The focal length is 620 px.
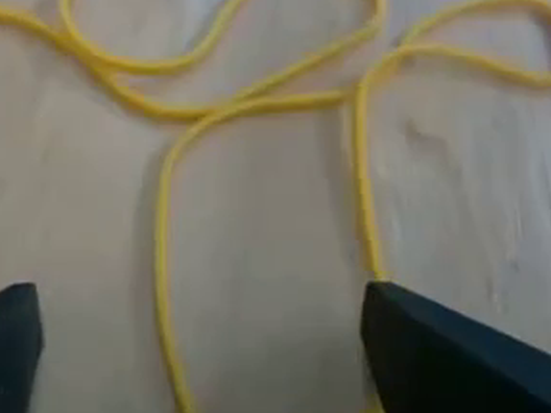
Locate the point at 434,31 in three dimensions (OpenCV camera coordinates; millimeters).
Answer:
(35, -39, 151)

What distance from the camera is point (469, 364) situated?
3.28 inches

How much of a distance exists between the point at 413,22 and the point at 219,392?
0.094m

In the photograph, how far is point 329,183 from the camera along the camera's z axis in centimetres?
13.1

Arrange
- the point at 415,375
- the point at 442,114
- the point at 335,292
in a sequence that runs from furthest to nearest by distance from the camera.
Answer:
the point at 442,114
the point at 335,292
the point at 415,375

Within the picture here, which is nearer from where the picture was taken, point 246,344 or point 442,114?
point 246,344

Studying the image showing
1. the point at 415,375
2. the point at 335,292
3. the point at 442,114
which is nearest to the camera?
the point at 415,375

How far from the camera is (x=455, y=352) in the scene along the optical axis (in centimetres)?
8.6

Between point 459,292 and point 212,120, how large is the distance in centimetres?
5.8

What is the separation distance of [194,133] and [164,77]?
0.59 inches

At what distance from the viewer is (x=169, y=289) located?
11.5cm

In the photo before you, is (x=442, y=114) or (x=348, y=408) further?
(x=442, y=114)

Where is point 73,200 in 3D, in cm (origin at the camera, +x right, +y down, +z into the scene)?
(-3.9, -0.1, 11.8)

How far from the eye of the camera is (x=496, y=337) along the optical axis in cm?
9.0

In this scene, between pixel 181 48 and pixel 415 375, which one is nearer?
pixel 415 375

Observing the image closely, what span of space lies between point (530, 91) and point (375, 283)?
0.066 m

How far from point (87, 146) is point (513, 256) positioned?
0.282 ft

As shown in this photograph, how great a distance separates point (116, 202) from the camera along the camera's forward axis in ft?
0.394

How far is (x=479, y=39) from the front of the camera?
0.500 ft

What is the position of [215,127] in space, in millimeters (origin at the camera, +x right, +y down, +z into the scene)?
(-13, -16, 131)

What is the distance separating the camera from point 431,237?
0.424 feet

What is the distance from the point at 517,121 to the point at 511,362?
76 mm

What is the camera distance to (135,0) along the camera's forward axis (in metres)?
0.140
